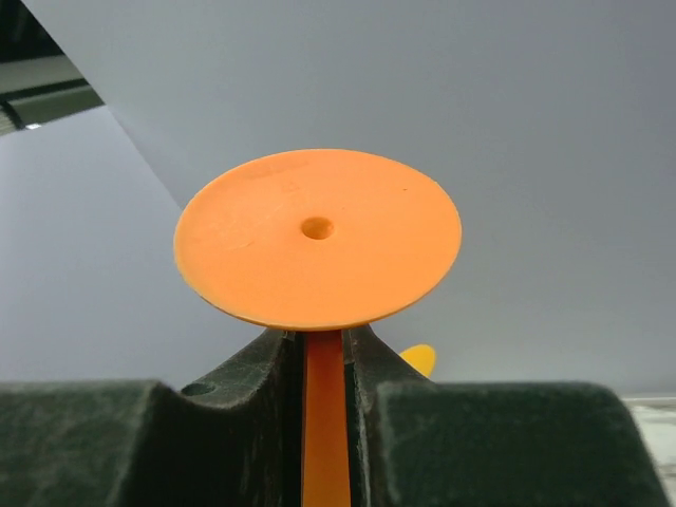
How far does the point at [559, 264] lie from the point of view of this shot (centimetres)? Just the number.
59.7
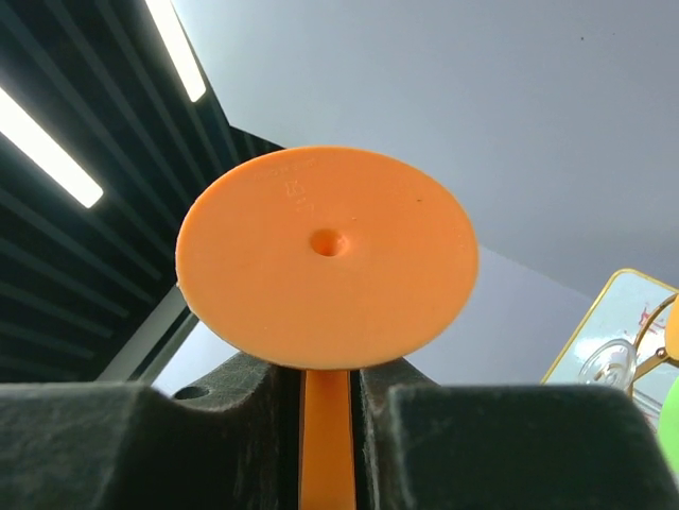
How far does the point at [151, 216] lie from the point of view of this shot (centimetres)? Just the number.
238.7
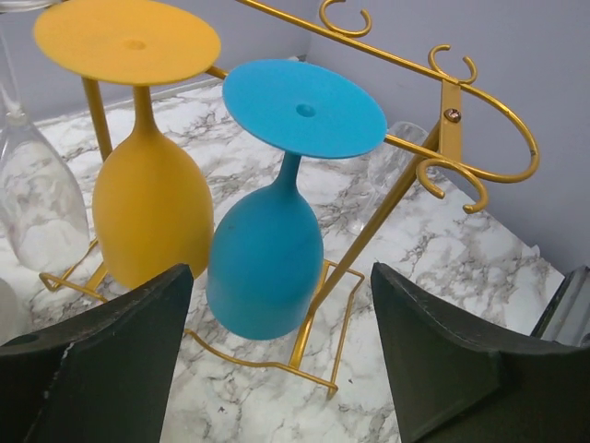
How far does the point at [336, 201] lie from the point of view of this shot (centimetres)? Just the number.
60.8
